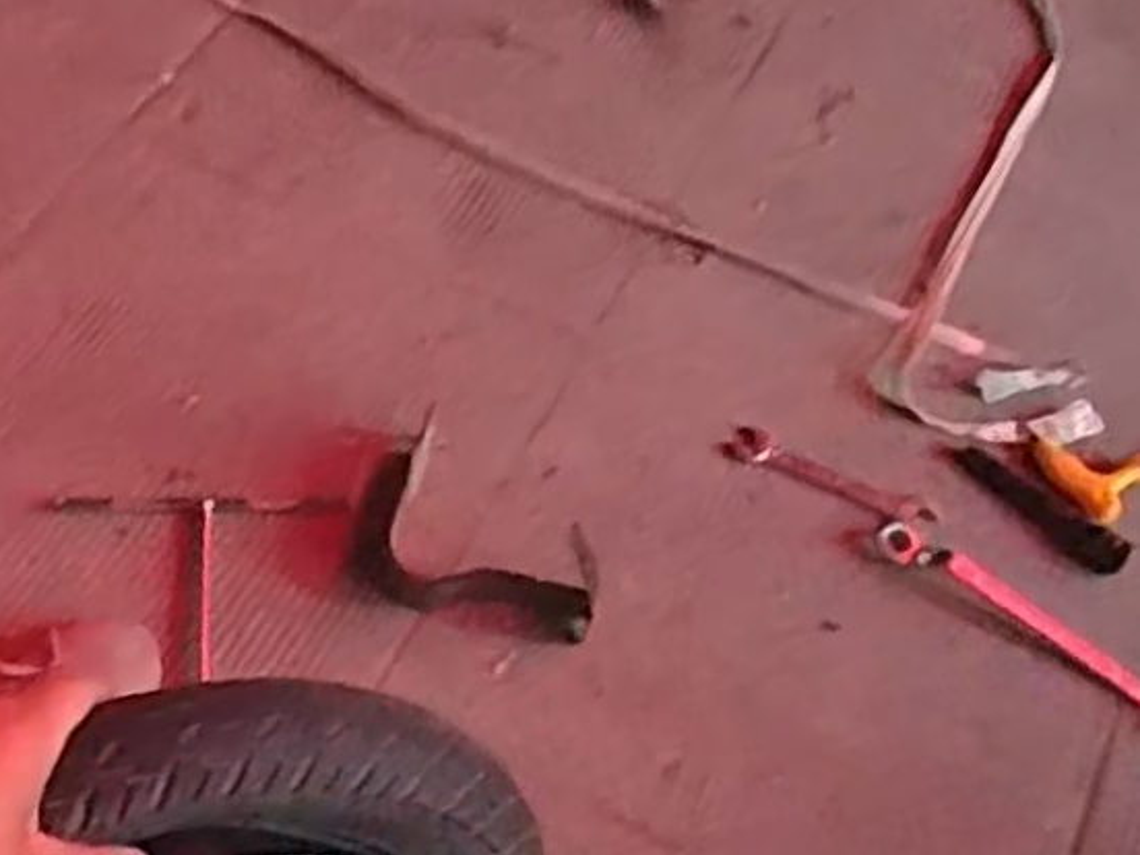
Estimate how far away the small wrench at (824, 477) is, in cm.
93.9
